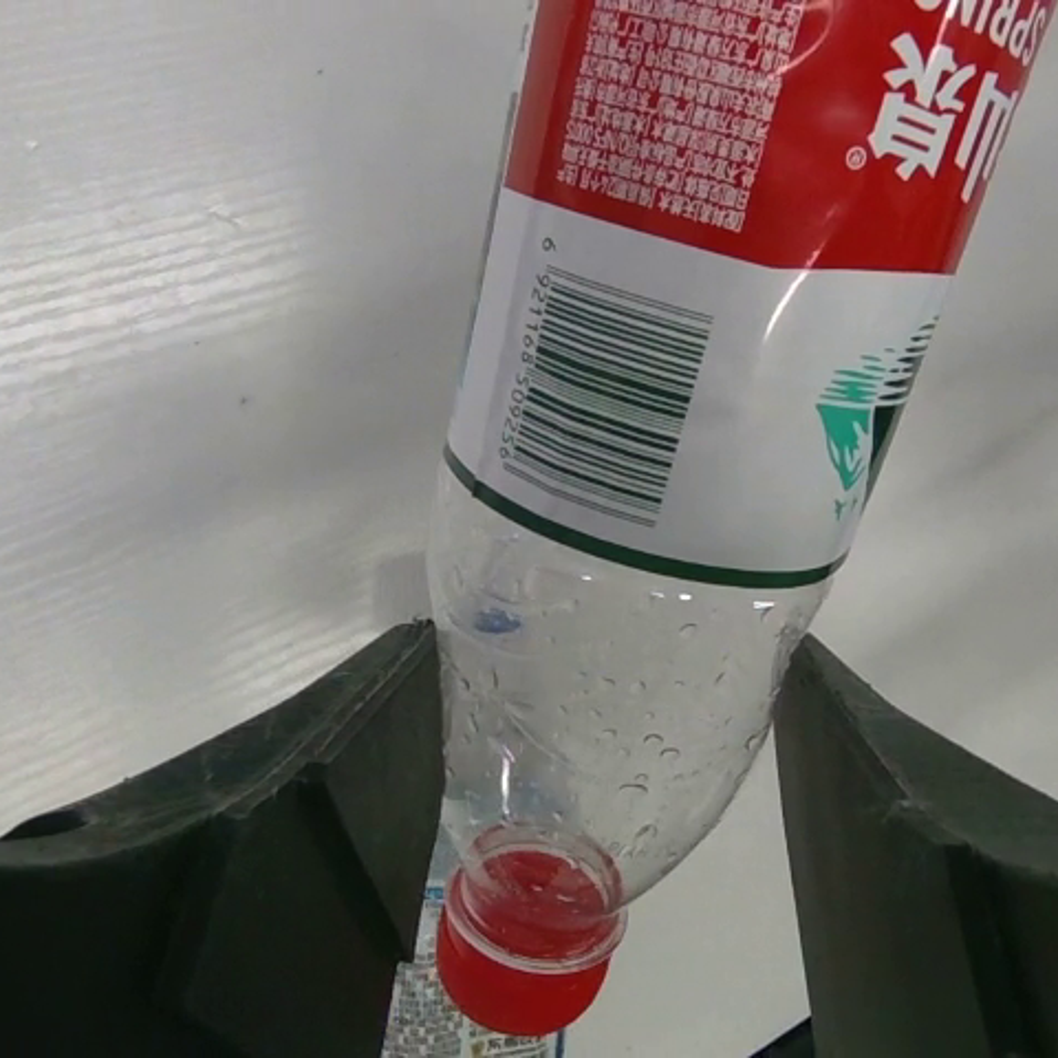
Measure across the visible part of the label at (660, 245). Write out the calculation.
Actual size ≈ 5.3 cm
Endpoints: (494, 209), (938, 305)
Size in pixels = √((938 − 494)² + (305 − 209)²) = 454 px
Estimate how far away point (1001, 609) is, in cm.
39.8
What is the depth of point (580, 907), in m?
0.138
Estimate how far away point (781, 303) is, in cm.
10.4
